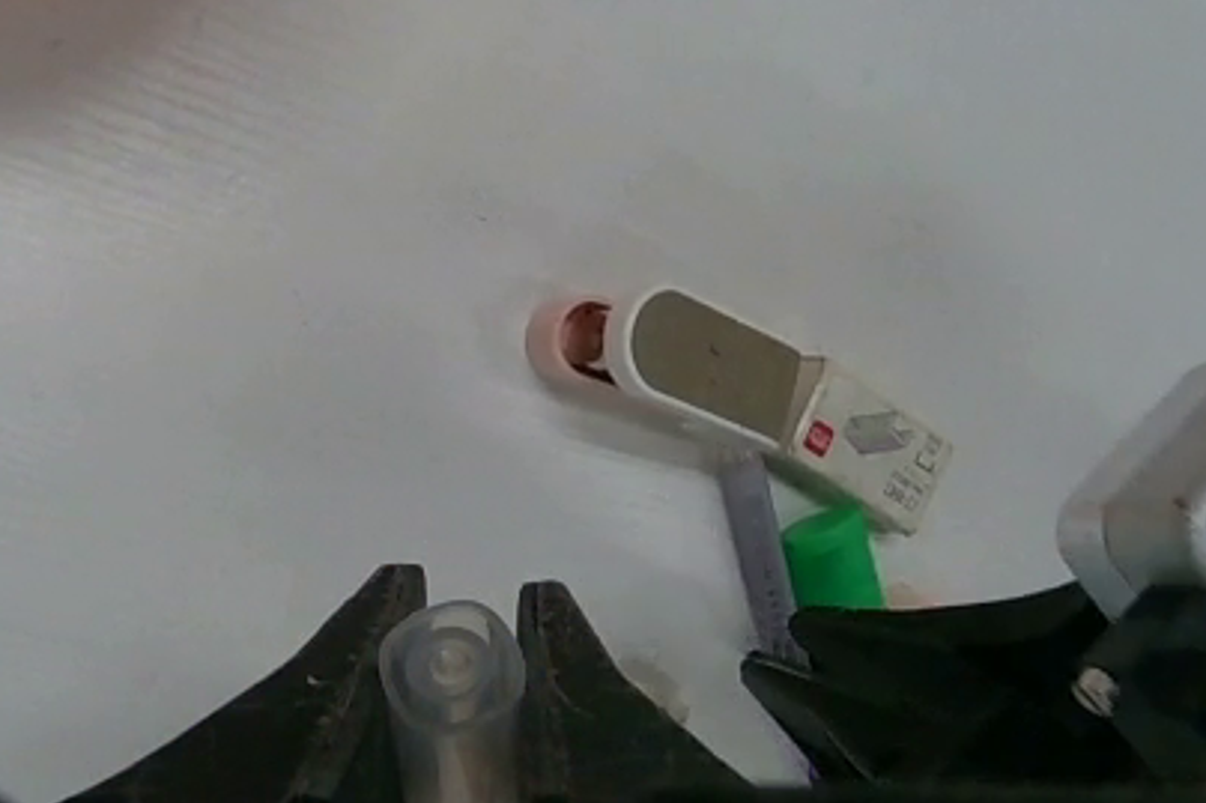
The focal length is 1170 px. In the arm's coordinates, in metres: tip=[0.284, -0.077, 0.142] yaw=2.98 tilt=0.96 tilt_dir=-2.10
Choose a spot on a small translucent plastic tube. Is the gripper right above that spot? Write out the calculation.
Small translucent plastic tube: pixel (455, 759)
Spot straight below the gripper: (227, 532)
Gap right in the image ≈ -0.014 m, after correcting for the viewing angle (in raw pixels, the point is right of the landing spot)
Gap up in the image ≈ -0.012 m
Image right, in the arm's axes = (cos(yaw), sin(yaw)) = (cos(2.98), sin(2.98)) = (-0.987, 0.161)
Image up, in the arm's axes = (-sin(yaw), cos(yaw)) = (-0.161, -0.987)
Move = gap right * image right + gap up * image up = -0.014 * (-0.987, 0.161) + (-0.012) * (-0.161, -0.987) = (0.016, 0.010) m
Goal = tip + move = (0.284, -0.077) + (0.016, 0.010) = (0.300, -0.067) m
Length of the move = sqrt(0.016^2 + 0.010^2) = 0.019 m
Lined up (within 0.02 m)? 0.019 < 0.02, so yes
